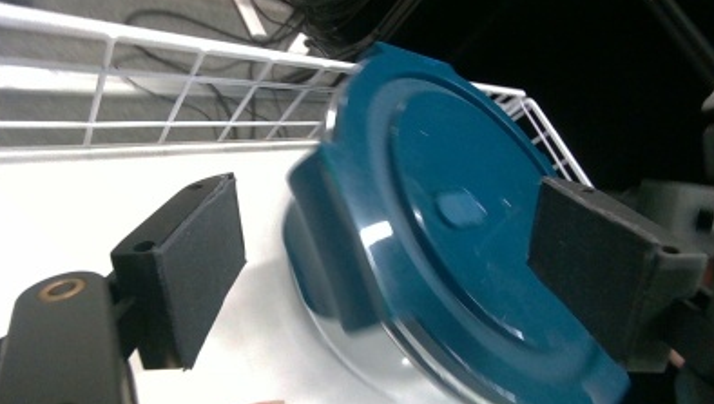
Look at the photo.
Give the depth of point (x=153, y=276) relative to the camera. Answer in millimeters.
66 mm
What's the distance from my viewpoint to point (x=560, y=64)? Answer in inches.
44.9 in
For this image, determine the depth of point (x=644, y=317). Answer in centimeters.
6.9 cm
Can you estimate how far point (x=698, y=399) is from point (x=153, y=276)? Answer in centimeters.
8.9 cm
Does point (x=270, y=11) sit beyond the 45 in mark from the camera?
yep
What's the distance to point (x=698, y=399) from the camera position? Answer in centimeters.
5.9 cm
